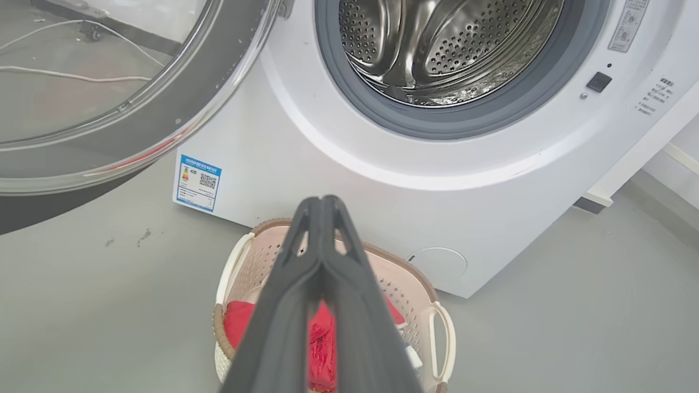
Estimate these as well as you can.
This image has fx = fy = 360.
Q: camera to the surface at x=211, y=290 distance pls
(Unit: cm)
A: 57.8 centimetres
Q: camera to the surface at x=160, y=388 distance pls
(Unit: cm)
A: 46.2 centimetres
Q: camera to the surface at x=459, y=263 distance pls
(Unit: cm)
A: 67.4 centimetres
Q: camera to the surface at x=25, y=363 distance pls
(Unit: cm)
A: 42.3 centimetres
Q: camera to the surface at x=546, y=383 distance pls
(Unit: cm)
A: 69.5 centimetres
